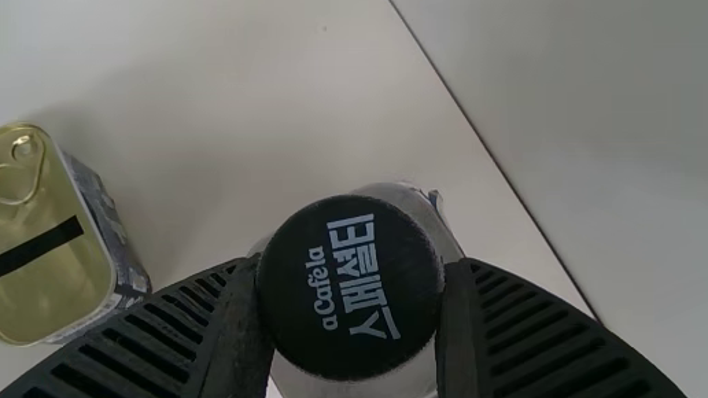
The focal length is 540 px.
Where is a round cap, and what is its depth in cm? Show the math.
Position in the image: (351, 275)
Endpoints: (308, 206), (390, 369)
Size in the image = sqrt((390 - 308)**2 + (369 - 206)**2) = 182 px
True size ~ 3.7 cm
Depth = focal length * true size / size in the image = 540 * 3.7 / 182 = 11.0 cm
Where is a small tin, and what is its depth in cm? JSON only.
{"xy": [50, 261], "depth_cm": 22.9}
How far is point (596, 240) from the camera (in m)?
0.281
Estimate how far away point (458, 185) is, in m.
0.288
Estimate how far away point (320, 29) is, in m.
0.307
